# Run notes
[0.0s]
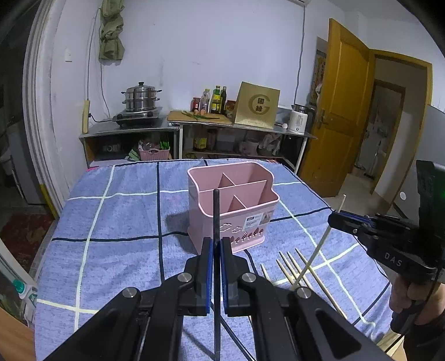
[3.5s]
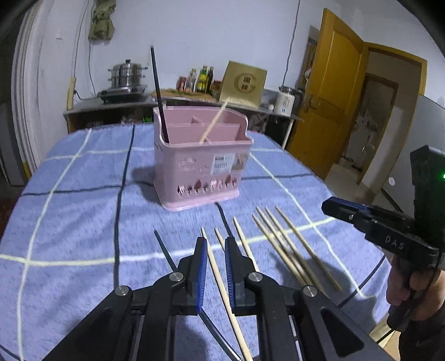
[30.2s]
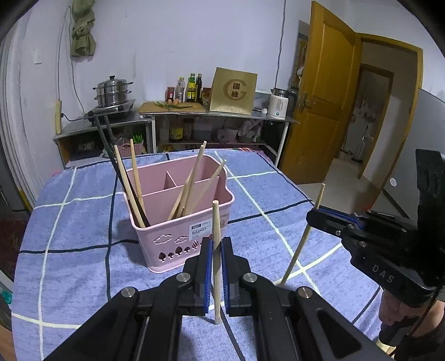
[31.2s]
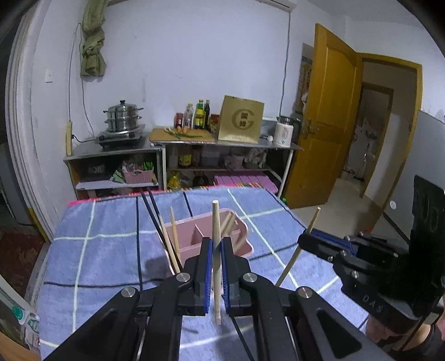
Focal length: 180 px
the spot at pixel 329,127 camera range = 146.8 cm
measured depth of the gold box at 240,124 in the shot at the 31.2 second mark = 118.3 cm
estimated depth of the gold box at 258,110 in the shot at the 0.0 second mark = 117.6 cm
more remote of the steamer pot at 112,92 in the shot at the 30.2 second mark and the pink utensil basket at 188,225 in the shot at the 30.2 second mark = The steamer pot
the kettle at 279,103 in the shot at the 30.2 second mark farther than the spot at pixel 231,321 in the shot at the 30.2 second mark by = 100.7 cm
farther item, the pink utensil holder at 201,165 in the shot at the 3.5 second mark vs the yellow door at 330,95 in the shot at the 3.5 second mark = The yellow door
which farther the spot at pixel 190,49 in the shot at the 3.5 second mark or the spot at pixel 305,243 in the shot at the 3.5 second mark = The spot at pixel 190,49 in the shot at the 3.5 second mark
